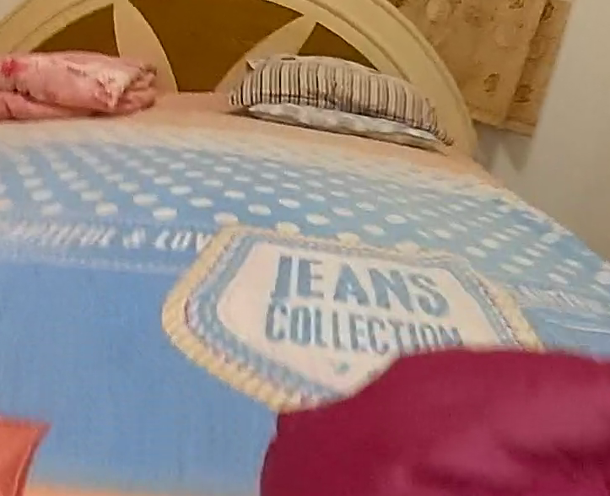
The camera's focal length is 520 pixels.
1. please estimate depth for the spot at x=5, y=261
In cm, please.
45.1 cm.
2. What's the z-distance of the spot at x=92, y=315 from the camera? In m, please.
0.389 m.
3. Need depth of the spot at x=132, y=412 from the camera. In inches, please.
11.7 in.
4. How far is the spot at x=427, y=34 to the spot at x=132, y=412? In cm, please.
163.3 cm.
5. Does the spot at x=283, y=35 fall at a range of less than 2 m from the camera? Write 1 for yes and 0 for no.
1
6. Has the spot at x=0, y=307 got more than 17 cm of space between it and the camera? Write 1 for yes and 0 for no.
1
